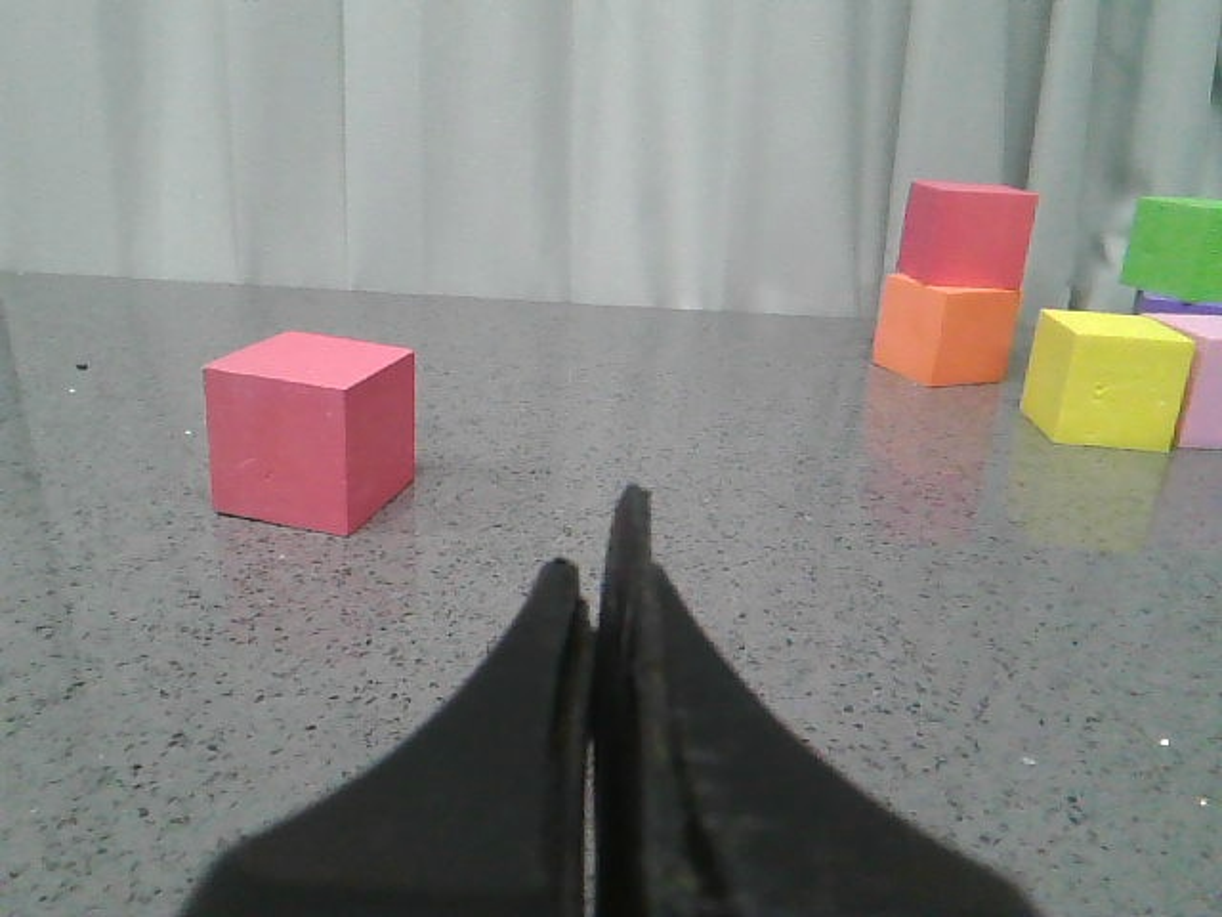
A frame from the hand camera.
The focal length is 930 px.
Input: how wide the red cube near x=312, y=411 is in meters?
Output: 0.080
